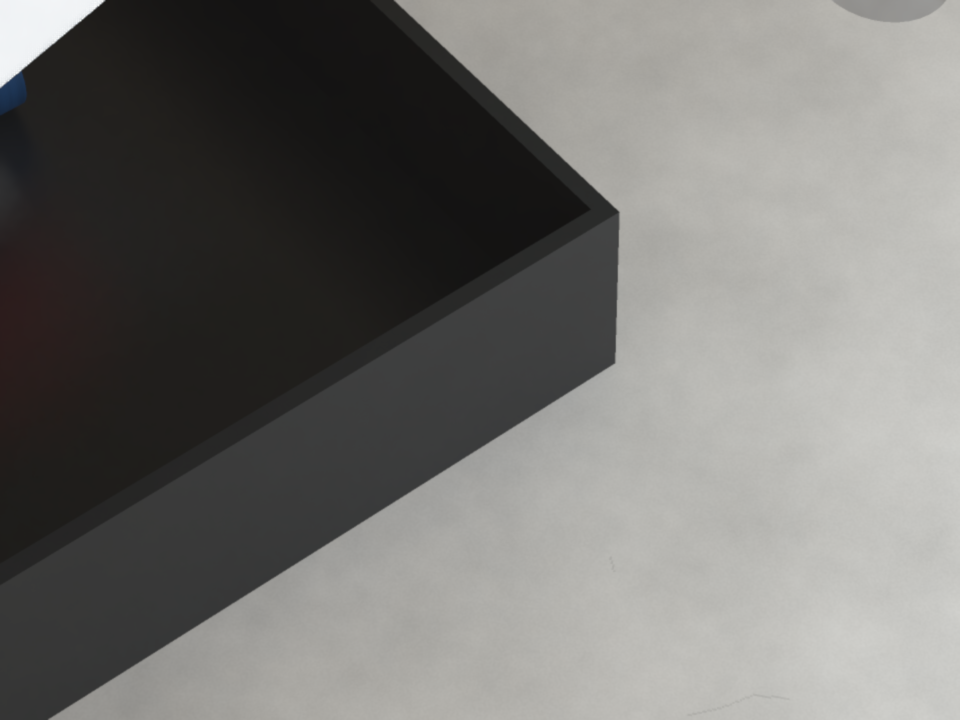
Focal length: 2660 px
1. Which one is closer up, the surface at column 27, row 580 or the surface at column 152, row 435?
the surface at column 27, row 580
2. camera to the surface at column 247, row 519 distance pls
78.9 centimetres from the camera.
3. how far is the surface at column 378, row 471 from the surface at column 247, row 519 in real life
About 5.0 centimetres apart.
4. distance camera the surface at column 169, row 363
Approximately 86.9 centimetres.
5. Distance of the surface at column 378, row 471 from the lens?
About 81.8 centimetres.
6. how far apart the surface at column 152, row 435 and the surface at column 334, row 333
I get 7.0 centimetres.
